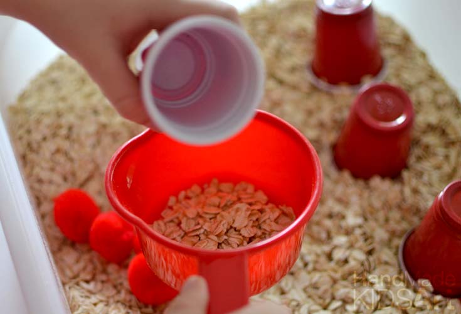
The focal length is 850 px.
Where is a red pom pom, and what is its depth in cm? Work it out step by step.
Location: (75, 214)
Edge pixels: (72, 189), (79, 242)
Size in the image = sqrt((79 - 72)^2 + (242 - 189)^2) = 53 px
Physical size ≈ 2.5 cm
Distance from the camera = focal length * physical size / size in the image = 850 * 2.5 / 53 = 40.1 cm
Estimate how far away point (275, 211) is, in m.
0.348
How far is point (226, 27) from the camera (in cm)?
27.5
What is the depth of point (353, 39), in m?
0.452
